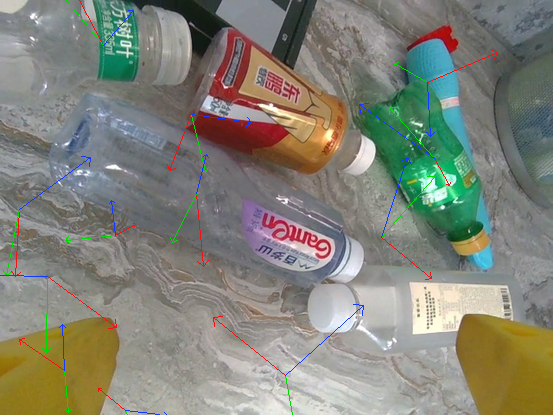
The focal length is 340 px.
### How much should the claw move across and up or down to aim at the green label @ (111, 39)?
8.5 cm left, then 7.5 cm up

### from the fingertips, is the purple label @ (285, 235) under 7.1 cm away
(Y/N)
N

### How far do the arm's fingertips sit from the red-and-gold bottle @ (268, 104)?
13.5 cm

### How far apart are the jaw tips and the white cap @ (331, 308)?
12.1 cm

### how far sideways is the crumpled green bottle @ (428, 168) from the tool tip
11.8 cm right

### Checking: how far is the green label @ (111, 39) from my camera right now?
16.3 cm

